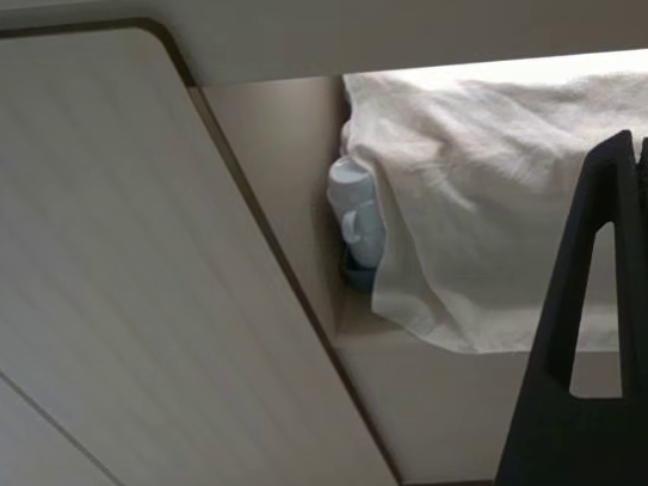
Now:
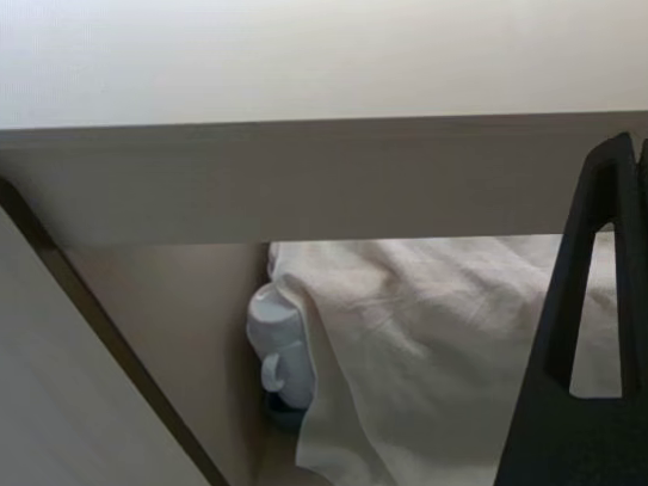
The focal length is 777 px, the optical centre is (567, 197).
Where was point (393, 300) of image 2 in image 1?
[447, 165]
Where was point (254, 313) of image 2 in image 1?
[334, 177]
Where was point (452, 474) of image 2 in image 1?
[501, 315]
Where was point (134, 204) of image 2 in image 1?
[258, 40]
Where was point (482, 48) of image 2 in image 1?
out of view
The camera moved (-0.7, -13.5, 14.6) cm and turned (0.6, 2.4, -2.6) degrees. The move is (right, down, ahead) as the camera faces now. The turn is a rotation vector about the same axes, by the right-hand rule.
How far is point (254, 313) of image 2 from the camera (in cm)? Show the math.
In image 1: (334, 177)
Lens distortion: small
Corrected for the turn = (334, 177) rotated by (-0.6, -2.4, 2.6) degrees = (299, 173)
Shift in y = 173 - 313 = -140 px
Pixels from centre = 173 - 197 = -24 px
Depth = (focal length * move down - pixels from centre * move ahead) / shift = (777 * (-13.5) - (-24) * 14.6) / (-140) = (-10489.5 - (-350.4)) / (-140) = -10139.1 / (-140) = 72.4 cm
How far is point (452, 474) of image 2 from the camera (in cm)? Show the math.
In image 1: (501, 315)
Lens distortion: small
Corrected for the turn = (501, 315) rotated by (-0.6, -2.4, 2.6) degrees = (462, 320)
Shift in y = 320 - 474 = -154 px
Pixels from centre = 320 - 197 = 123 px
Depth = (focal length * move down - pixels from centre * move ahead) / shift = (777 * (-13.5) - 123 * 14.6) / (-154) = (-10489.5 - 1795.8) / (-154) = -12285.3 / (-154) = 79.8 cm
